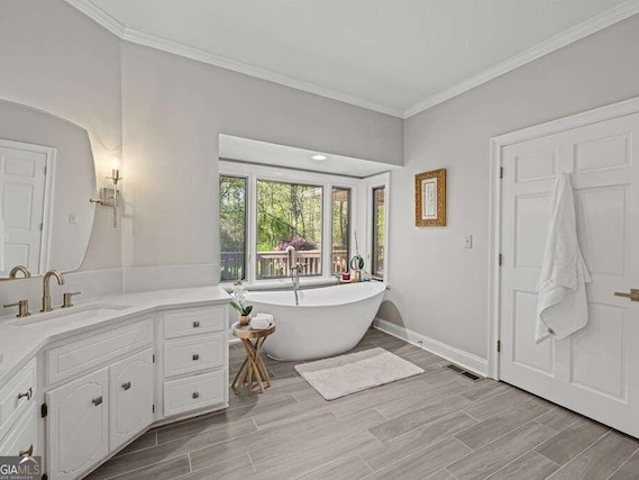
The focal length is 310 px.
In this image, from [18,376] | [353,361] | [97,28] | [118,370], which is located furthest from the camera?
[353,361]

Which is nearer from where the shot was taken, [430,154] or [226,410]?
[226,410]

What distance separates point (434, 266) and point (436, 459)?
199 centimetres

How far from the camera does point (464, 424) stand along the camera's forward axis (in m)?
2.14

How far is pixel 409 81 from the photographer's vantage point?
308cm

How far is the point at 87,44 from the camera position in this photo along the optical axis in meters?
2.21

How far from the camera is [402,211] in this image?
3906 millimetres

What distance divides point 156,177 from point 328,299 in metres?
2.46

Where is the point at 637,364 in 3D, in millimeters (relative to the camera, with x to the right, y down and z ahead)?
(2070, 811, 1926)

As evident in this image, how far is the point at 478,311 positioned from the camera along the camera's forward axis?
291 centimetres

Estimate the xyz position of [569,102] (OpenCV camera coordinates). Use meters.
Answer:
(1.90, -1.04, 2.26)

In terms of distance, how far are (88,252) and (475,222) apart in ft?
10.7

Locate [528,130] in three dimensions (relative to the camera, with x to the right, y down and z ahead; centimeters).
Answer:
(174, -91, 249)

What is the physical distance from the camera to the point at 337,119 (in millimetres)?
3409

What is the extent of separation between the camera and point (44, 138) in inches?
76.5

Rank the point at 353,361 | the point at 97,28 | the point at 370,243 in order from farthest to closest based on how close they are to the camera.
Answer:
the point at 370,243 > the point at 353,361 > the point at 97,28

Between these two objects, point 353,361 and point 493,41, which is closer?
point 493,41

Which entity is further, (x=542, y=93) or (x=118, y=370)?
(x=542, y=93)

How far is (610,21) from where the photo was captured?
2.02m

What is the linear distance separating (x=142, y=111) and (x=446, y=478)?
328 centimetres

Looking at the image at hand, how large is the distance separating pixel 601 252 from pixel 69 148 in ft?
12.2

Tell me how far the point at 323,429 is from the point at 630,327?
84.7 inches

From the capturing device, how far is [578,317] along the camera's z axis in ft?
7.09
